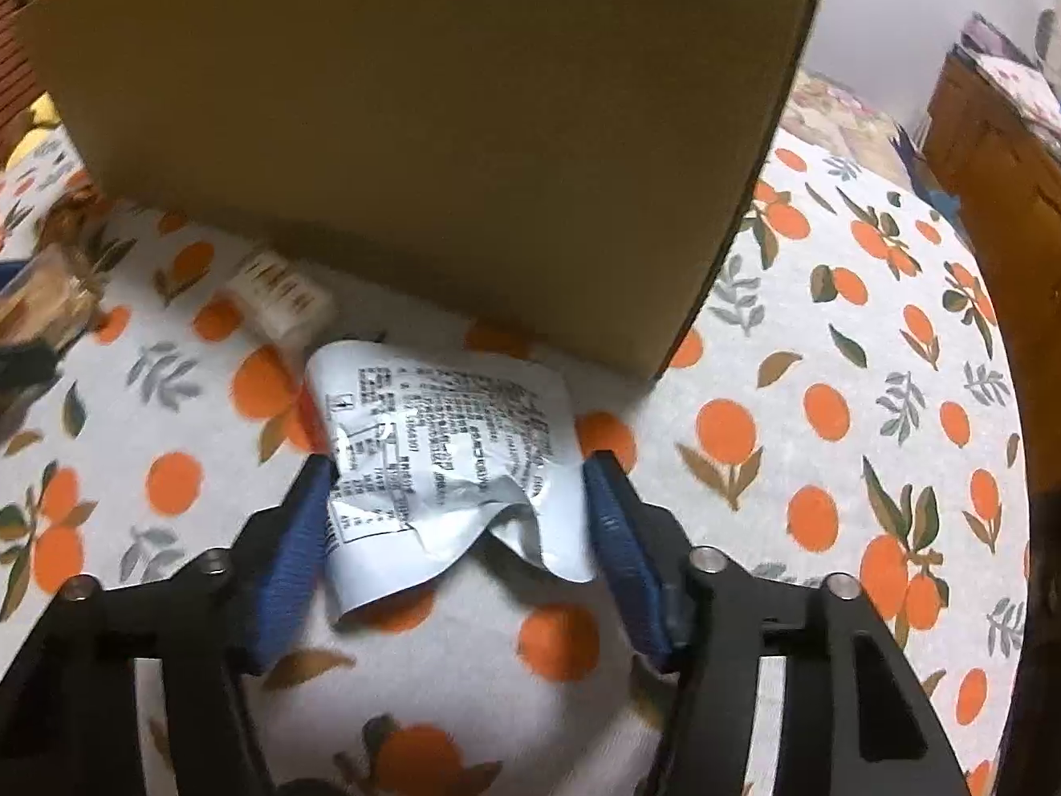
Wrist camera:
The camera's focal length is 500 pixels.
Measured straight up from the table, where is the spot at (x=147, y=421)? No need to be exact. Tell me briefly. Relative to the table, the height of the spot at (x=147, y=421) is 0.00 meters.
